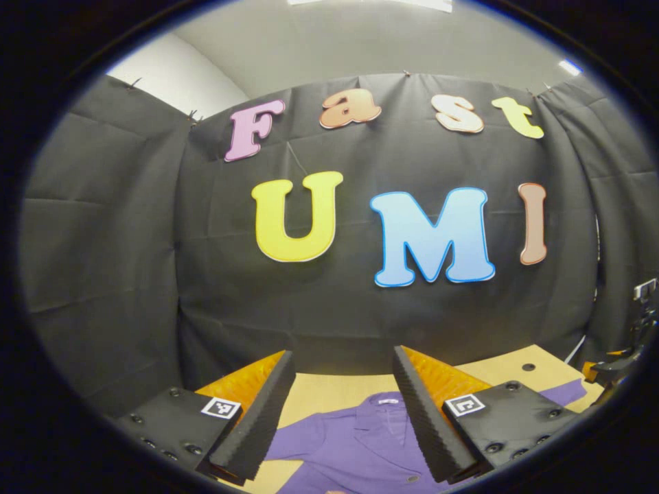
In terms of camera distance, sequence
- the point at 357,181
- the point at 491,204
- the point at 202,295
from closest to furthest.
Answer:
the point at 491,204, the point at 357,181, the point at 202,295

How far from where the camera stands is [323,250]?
78.0 cm

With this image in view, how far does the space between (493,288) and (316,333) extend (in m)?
0.652

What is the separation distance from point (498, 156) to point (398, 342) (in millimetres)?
866

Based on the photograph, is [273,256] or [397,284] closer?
[397,284]

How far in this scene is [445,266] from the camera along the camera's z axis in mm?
617

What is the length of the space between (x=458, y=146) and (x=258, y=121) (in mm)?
978

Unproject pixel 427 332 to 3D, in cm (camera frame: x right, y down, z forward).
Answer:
(32.6, 32.7, 63.3)

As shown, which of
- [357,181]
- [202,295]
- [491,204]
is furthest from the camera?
[202,295]

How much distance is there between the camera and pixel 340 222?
2.520 feet

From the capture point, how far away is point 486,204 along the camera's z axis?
0.585 metres

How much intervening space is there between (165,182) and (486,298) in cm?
169.0

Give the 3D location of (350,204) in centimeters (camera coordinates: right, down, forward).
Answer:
(7.3, -17.4, 76.4)

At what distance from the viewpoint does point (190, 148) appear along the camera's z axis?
107.1 centimetres

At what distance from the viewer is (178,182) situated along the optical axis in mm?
1072

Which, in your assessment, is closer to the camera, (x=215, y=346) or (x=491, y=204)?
(x=491, y=204)

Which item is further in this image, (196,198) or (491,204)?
(196,198)

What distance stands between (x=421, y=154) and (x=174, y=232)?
4.322 feet

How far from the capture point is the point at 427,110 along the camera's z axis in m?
0.689

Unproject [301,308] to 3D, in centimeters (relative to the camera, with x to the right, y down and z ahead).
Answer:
(-10.4, 25.5, 77.3)

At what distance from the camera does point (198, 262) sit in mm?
964

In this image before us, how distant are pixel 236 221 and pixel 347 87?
0.932m

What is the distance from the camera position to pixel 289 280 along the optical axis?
80.4 centimetres
